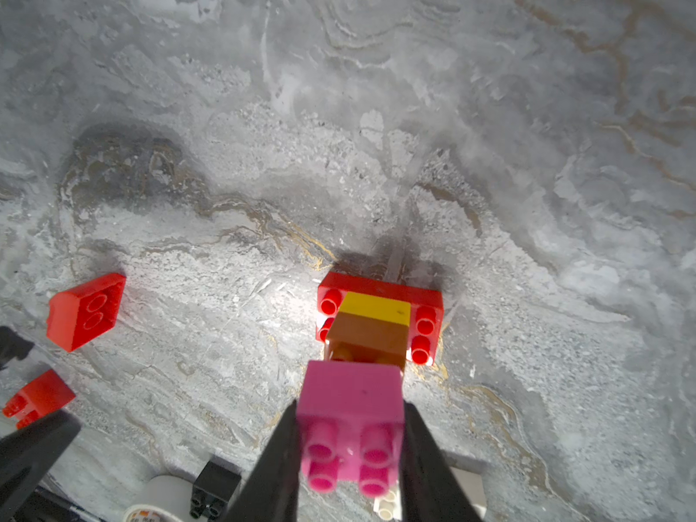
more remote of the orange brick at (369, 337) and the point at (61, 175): The point at (61, 175)
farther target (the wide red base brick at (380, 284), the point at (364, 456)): The wide red base brick at (380, 284)
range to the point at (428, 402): 7.1 inches
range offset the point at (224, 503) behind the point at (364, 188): 3.2 inches
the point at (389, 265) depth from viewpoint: 6.2 inches
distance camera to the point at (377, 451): 3.4 inches
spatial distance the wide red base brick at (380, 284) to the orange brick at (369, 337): 1.6 inches
